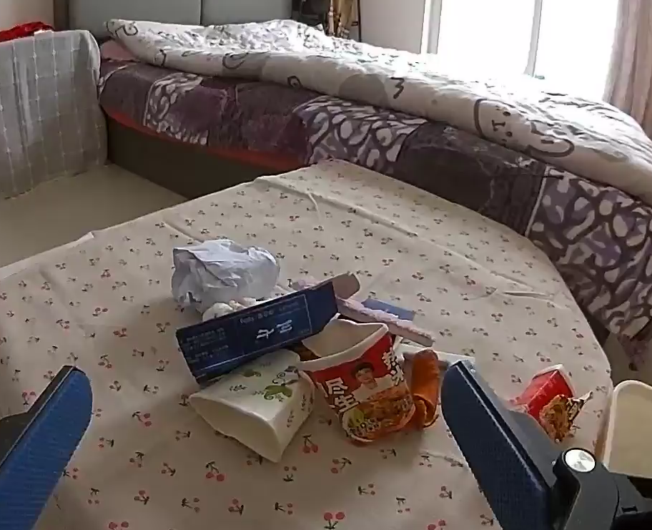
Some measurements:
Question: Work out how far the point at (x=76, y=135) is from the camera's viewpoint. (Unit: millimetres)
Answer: 1314 millimetres

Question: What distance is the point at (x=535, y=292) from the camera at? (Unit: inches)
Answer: 20.6 inches

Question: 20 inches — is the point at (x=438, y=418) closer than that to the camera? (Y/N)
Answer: Y

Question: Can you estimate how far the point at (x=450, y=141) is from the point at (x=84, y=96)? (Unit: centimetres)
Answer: 122.6 centimetres

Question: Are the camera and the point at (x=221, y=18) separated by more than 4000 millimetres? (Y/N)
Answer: N

